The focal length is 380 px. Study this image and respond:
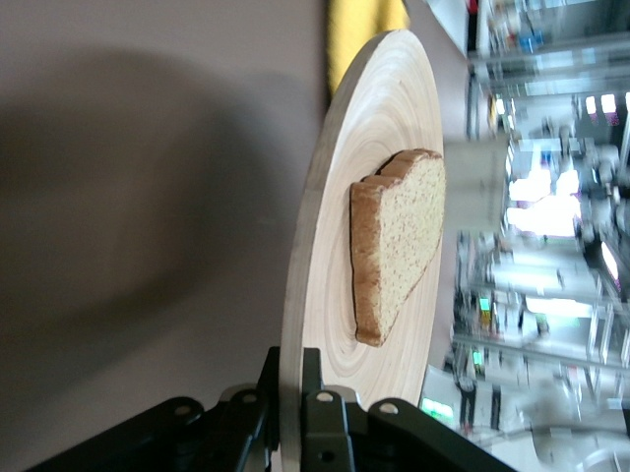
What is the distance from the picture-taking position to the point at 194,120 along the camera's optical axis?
234 millimetres

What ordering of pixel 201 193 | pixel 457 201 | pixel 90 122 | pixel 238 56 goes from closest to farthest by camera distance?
pixel 90 122, pixel 201 193, pixel 238 56, pixel 457 201

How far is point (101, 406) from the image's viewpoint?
0.194m

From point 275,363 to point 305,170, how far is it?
0.815 ft

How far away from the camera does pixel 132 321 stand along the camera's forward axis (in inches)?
8.08

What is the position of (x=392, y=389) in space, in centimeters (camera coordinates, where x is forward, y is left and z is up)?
(31.9, -6.2, -12.6)

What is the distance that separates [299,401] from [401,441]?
1.55 inches

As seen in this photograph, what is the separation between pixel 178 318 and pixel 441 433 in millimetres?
180

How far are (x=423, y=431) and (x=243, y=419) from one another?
0.165 feet

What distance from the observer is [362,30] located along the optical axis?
425 mm

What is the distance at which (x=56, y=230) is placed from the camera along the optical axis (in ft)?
0.546

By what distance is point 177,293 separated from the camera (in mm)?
233

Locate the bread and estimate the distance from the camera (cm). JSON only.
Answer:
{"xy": [399, 245], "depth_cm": 25.7}

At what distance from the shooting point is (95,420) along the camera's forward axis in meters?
0.191

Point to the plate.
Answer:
(329, 226)

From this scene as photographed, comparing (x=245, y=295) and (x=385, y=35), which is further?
(x=245, y=295)

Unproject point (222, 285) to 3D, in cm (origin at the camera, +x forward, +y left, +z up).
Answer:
(27.1, 6.7, -3.2)

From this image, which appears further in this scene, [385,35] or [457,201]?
[457,201]

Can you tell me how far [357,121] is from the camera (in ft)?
0.669
